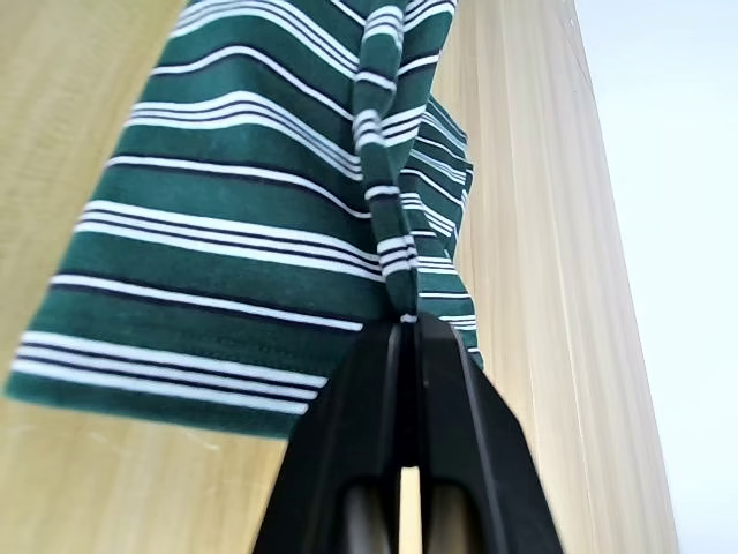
Query: Give the depth of pixel x=17, y=350 relative to the camera. (in cm) Leave out the unit.
Result: 10.2
Query: Give the depth of pixel x=407, y=180 relative to the camera. (in cm) Leave out the unit.
Result: 21.3
Query: Give the depth of pixel x=241, y=117 relative to the camera. (in cm) Leave out the unit.
Result: 12.5
Query: Give the depth of pixel x=516, y=361 relative to the camera. (in cm) Leave out the unit.
Result: 29.4
Query: Give the depth of pixel x=150, y=292 relative to the camera. (in cm) Leave out the unit.
Result: 11.1
